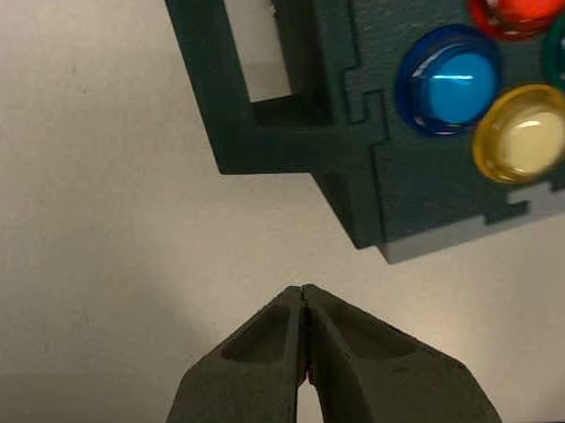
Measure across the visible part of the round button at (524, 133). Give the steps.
Real span ~ 3.4 cm
Edges: (483, 175), (564, 94)
Span in the image = sqrt((564 - 483)**2 + (175 - 94)**2) = 115 px
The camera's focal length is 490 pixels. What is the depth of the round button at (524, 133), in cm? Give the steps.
Distance from the camera = focal length * real span / span in the image = 490 * 3.4 / 115 = 14.5 cm
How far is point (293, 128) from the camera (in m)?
0.14
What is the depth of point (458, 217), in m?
0.17
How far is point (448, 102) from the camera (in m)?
0.14
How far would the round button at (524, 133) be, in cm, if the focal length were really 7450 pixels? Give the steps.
Distance from the camera = focal length * real span / span in the image = 7450 * 3.4 / 115 = 220.3 cm
